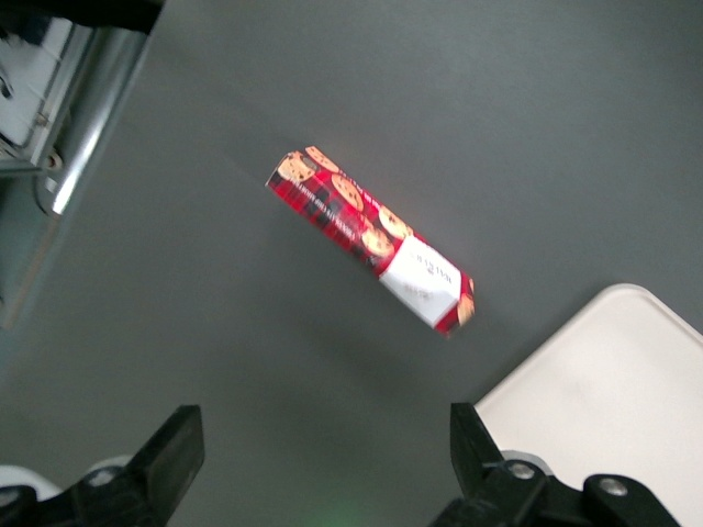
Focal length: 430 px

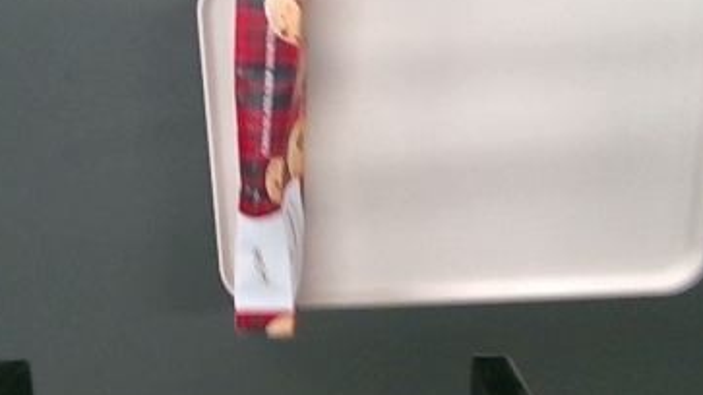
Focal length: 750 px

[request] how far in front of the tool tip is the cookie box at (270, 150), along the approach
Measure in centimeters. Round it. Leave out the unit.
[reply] 28
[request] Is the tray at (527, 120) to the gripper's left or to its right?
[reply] right
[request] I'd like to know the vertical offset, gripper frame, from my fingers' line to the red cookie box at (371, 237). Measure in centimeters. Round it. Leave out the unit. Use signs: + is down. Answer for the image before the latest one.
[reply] -4
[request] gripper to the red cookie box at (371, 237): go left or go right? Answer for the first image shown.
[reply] right
